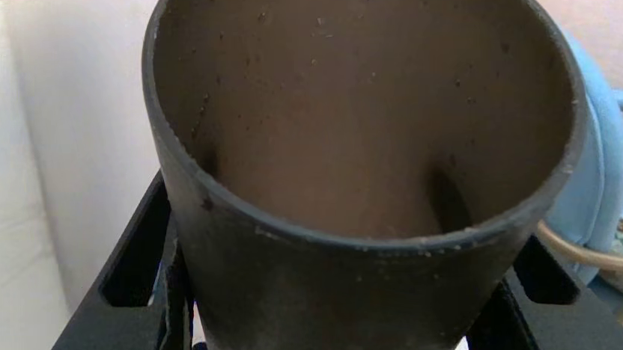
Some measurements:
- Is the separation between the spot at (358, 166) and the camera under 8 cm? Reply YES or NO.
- NO
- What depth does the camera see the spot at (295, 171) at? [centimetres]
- 15.6 cm
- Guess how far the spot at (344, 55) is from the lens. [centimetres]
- 13.5 cm
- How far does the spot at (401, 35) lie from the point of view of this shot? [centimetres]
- 12.7 cm
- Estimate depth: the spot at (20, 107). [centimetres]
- 10.3 cm
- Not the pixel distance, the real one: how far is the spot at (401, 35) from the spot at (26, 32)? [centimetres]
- 8.8 cm
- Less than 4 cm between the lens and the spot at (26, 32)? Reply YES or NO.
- NO
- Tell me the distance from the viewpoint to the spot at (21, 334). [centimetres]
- 12.7 cm
